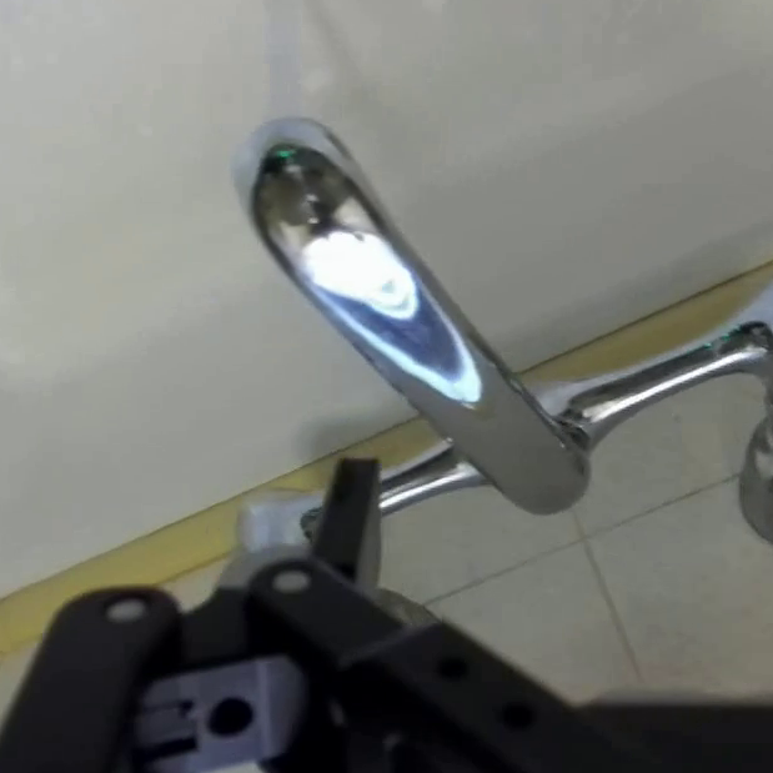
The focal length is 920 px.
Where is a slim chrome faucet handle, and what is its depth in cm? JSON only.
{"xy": [322, 222], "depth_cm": 20.1}
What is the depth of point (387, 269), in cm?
21.1
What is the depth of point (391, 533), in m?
0.467
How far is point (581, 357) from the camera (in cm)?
50.6
